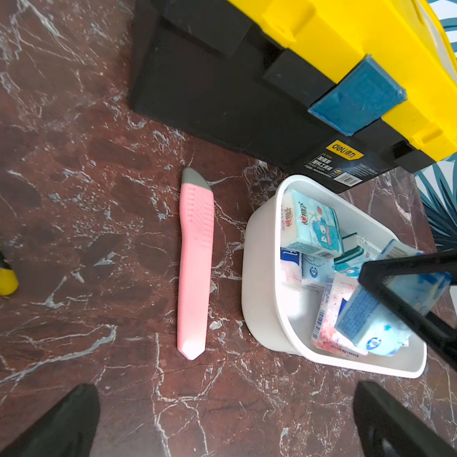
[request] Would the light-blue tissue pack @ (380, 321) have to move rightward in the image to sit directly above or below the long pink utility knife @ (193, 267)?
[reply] No.
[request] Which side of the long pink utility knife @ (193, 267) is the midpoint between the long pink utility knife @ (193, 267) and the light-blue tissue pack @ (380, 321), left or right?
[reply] Right.
